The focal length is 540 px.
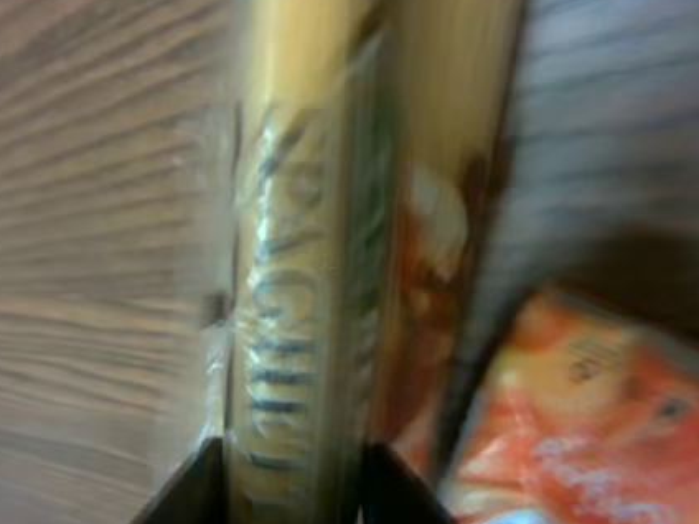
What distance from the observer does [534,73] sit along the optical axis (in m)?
0.133

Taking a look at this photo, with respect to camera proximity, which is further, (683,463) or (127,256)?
(127,256)

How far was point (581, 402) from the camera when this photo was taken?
11.9 cm

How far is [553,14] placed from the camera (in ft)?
0.423

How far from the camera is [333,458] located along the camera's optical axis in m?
0.074

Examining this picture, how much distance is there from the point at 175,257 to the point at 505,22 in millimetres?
127

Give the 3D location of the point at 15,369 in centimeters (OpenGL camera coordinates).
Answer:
(-16.0, -5.2, -24.0)

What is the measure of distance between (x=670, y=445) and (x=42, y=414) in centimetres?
24.9

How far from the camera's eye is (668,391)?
0.110 m

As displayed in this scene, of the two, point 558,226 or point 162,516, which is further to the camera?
point 558,226

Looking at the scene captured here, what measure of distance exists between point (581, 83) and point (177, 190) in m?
0.125

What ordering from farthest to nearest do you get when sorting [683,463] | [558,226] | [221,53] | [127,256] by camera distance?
[127,256] → [221,53] → [558,226] → [683,463]

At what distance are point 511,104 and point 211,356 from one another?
12.9 cm

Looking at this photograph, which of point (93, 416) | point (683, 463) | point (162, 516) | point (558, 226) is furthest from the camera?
point (93, 416)

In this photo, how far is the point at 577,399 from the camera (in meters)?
0.120

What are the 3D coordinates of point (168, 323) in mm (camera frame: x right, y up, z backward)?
(-68, -23, -196)

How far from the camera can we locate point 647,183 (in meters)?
0.130

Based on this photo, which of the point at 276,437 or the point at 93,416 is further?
the point at 93,416

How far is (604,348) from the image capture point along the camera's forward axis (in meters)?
0.116

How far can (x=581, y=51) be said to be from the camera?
129 mm

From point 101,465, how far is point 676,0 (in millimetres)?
260

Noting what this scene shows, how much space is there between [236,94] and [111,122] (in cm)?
5.5

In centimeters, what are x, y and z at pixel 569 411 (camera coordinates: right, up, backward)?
(4.8, -3.3, -12.1)
